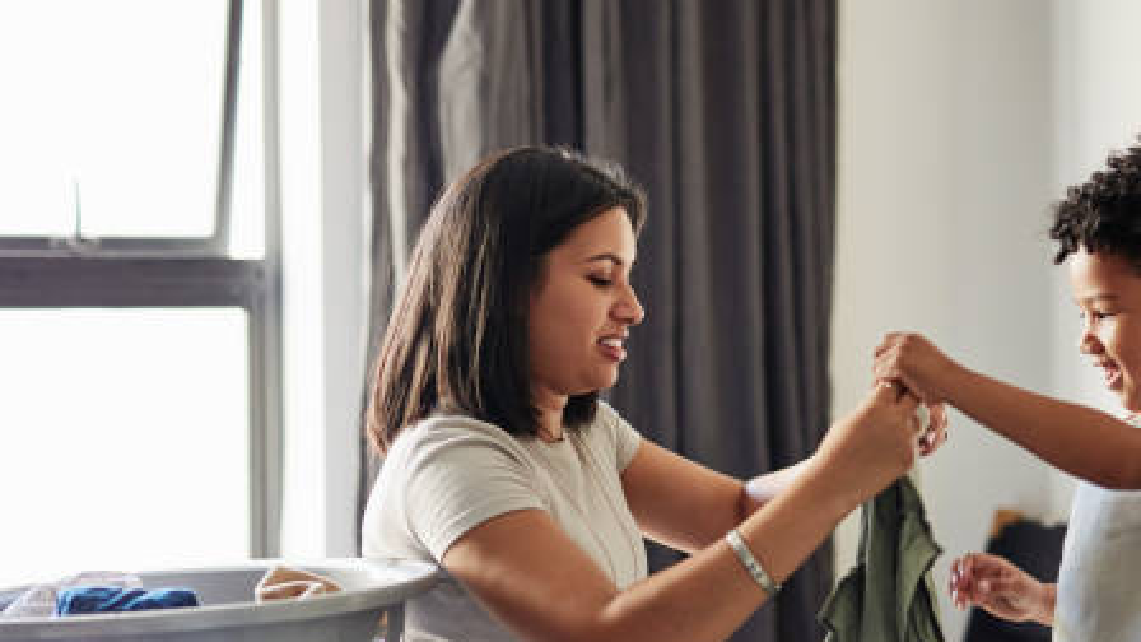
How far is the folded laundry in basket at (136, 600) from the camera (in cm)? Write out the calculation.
Opposite edges: (55, 602), (196, 595)
Physical size ≈ 10.6 cm
Apparent size = √((196 − 55)² + (602 − 595)²) = 141 px
Focal length ≈ 1810 px
Distance from the camera = focal length × physical size ÷ apparent size = 1810 × 10.6 ÷ 141 = 136.1 cm
